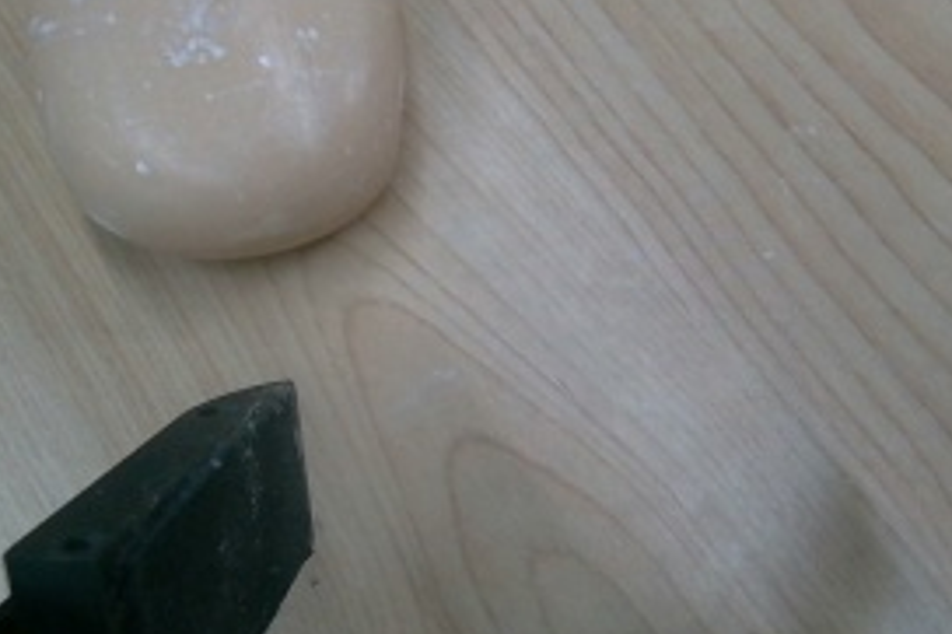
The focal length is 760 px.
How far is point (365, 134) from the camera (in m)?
0.12
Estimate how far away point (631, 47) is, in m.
0.15
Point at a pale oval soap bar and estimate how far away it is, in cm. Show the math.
Pixel: (218, 57)
Opposite edges: (40, 106), (400, 106)
Span in pixels = 400 − 40 = 360 px
Actual span ≈ 5.3 cm
Depth = focal length × actual span / span in pixels = 760 × 5.3 / 360 = 11.2 cm
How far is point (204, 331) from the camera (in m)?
0.13
